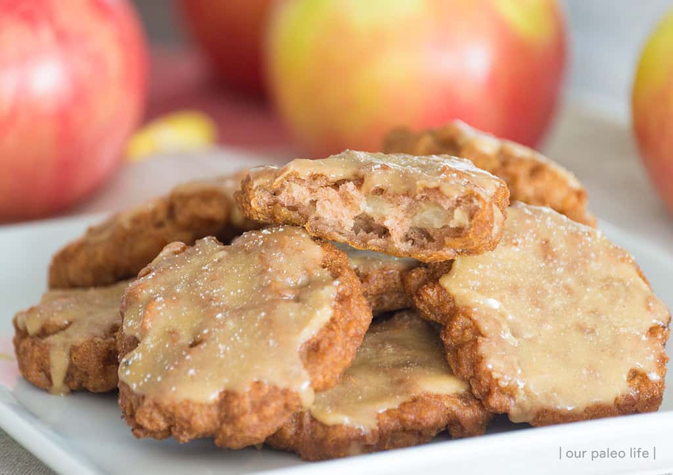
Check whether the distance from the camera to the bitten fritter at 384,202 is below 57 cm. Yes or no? Yes
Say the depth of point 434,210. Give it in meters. Around 0.308 m
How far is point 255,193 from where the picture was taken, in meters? Around 0.315 m
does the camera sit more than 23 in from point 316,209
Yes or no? No
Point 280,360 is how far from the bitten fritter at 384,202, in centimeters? Around 4.7 cm
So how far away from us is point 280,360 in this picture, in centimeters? Around 29.2 cm
